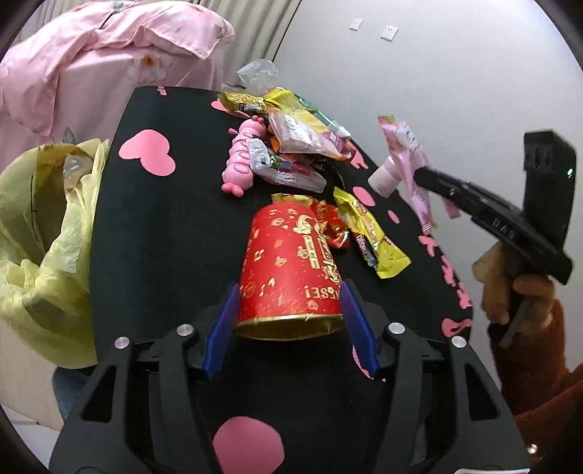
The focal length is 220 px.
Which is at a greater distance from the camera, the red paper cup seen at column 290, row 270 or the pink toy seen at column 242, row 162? The pink toy.
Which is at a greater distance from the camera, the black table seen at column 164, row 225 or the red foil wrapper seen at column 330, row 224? The red foil wrapper.
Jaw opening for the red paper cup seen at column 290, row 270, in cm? I'd put it at 6.1 cm.
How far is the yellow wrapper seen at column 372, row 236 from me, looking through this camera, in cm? About 25.2 cm from the camera.
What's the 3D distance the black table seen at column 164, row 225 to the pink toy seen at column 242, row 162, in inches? I get 4.1 in.
